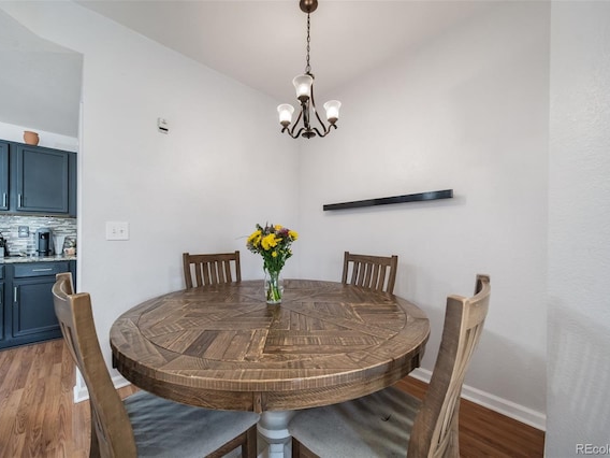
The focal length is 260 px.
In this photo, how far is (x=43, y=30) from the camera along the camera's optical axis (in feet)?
5.33

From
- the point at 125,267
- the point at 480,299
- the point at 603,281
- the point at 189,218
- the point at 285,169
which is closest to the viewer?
the point at 480,299

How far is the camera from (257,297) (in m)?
1.50

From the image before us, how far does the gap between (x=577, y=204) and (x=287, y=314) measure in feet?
4.33

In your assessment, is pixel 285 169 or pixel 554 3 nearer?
pixel 554 3

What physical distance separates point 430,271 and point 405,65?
67.6 inches

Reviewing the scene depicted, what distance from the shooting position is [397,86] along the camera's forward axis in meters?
2.24

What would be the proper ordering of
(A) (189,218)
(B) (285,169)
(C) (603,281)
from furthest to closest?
(B) (285,169) > (A) (189,218) > (C) (603,281)

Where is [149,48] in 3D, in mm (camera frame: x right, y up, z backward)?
(-1234, 1430, -2047)

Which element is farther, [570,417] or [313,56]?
[313,56]

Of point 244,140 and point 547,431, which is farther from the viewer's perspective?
point 244,140

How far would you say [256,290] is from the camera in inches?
65.6

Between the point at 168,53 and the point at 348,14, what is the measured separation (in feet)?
4.87

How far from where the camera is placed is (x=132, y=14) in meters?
1.81

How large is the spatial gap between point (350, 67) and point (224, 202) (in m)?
1.71

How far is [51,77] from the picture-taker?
2113 mm

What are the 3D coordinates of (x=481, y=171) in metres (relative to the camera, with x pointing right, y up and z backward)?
(1.20, 0.39, -1.77)

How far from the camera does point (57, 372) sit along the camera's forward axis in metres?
2.12

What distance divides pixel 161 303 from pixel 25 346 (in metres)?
2.63

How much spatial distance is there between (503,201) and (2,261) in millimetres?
4378

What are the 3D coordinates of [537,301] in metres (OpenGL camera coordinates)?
(1.38, -0.43, -1.56)

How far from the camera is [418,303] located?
2072 millimetres

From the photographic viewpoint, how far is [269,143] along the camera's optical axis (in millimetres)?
2839
